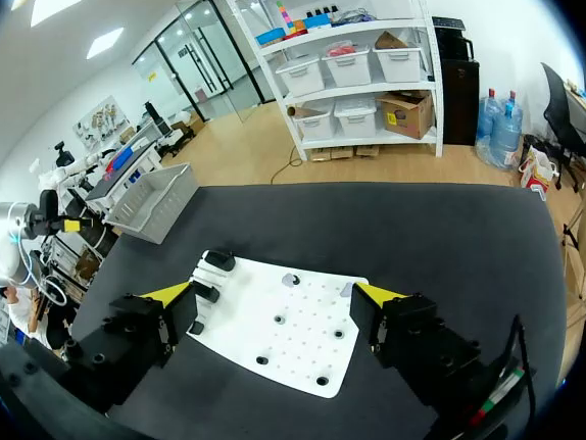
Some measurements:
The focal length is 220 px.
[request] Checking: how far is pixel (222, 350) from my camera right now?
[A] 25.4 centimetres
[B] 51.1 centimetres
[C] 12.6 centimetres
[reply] [A] 25.4 centimetres
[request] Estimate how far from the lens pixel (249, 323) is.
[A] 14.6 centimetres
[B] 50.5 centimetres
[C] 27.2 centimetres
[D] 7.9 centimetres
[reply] [C] 27.2 centimetres
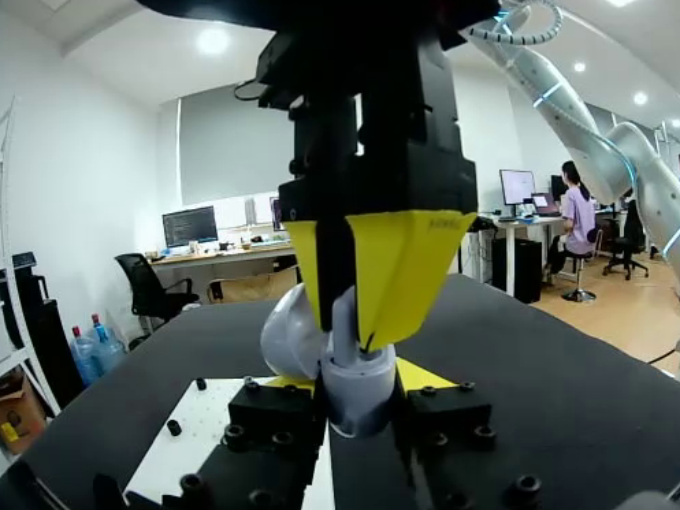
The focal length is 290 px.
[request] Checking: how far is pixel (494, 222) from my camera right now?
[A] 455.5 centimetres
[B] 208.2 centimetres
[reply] [B] 208.2 centimetres
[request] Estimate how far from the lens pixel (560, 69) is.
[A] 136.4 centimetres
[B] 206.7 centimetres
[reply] [B] 206.7 centimetres
